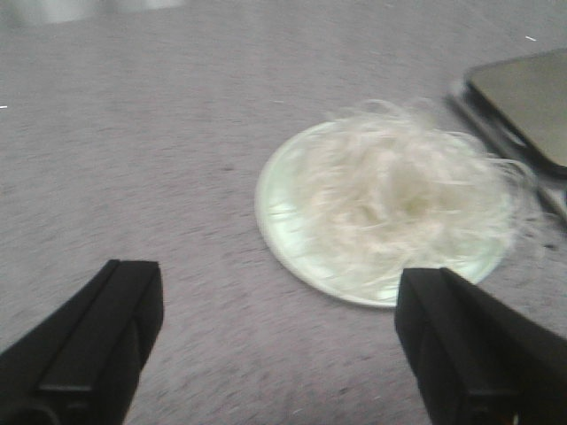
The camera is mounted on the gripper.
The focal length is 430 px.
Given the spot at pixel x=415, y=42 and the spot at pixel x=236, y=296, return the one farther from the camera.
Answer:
The spot at pixel x=415, y=42, I'd say.
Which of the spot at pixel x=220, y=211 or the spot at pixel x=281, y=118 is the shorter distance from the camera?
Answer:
The spot at pixel x=220, y=211.
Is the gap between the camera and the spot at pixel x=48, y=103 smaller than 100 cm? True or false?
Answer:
true
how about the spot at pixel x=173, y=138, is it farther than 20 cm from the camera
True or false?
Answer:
true
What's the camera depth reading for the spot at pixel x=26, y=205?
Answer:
Looks like 36.0 cm.
